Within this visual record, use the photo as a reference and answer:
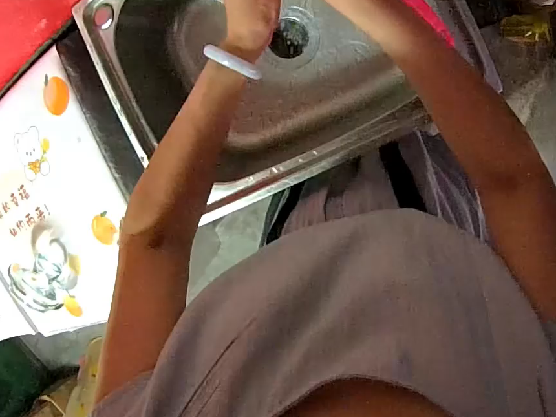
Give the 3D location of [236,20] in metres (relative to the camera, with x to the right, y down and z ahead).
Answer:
(-0.038, -0.168, 0.328)

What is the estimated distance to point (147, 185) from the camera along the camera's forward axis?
342mm

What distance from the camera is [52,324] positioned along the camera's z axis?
0.79m

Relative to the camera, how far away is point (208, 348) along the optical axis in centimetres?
25.8

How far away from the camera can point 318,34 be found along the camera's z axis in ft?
2.02

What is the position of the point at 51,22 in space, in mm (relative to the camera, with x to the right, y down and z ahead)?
(-355, -278, 493)

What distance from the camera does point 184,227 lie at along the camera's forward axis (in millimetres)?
355

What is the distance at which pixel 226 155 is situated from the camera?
72.2cm

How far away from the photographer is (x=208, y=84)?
1.124 feet

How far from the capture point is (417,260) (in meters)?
0.27

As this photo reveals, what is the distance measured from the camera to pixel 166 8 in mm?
599

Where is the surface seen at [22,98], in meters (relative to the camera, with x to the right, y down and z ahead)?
(-0.469, -0.189, 0.594)
